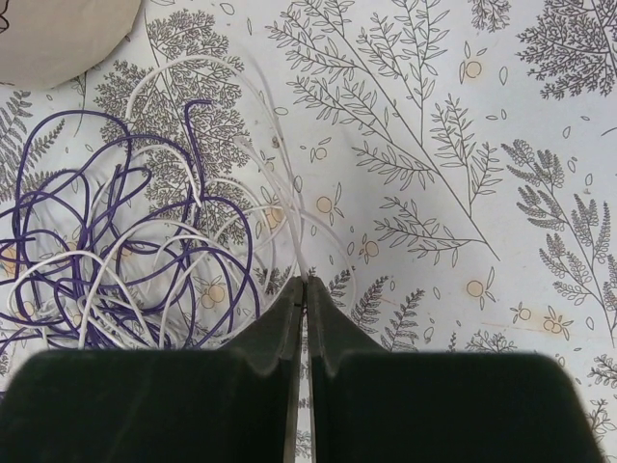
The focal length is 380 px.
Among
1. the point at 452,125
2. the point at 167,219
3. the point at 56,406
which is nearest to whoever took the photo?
the point at 56,406

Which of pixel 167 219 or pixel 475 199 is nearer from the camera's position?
pixel 475 199

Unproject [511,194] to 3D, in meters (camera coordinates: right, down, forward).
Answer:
(0.099, -0.020, 0.184)

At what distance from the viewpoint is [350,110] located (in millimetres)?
191

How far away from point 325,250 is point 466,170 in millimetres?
81

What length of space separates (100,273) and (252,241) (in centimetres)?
8.8

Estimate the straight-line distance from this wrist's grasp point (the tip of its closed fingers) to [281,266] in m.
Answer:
0.060

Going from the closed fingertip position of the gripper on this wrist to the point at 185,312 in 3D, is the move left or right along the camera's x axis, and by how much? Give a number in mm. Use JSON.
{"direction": "left", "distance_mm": 71}

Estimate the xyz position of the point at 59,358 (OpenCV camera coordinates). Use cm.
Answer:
(-2.2, 1.1, 3.4)

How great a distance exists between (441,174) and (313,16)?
10.1cm

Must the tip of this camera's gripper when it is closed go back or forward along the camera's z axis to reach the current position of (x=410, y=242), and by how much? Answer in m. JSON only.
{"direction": "forward", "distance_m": 0.046}

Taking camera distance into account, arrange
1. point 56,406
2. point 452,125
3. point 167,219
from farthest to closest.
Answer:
point 167,219, point 452,125, point 56,406

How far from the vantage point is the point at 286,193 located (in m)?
0.202

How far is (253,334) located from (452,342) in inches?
5.71

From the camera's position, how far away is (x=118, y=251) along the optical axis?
220 millimetres

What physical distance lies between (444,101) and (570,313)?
12.2 cm

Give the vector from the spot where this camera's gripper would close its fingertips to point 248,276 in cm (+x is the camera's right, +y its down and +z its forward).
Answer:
(-3.2, 0.3, 6.2)

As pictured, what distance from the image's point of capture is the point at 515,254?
18.7 centimetres

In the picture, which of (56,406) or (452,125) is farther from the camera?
(452,125)

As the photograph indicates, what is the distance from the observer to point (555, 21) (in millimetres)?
172

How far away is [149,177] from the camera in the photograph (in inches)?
8.17

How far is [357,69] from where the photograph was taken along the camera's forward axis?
18.8cm

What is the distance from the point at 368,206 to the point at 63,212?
181mm

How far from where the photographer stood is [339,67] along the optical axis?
0.622ft

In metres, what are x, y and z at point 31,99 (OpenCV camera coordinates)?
(-0.163, -0.080, 0.219)

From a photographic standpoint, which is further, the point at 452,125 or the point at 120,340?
the point at 120,340

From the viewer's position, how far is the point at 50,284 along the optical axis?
0.737 feet
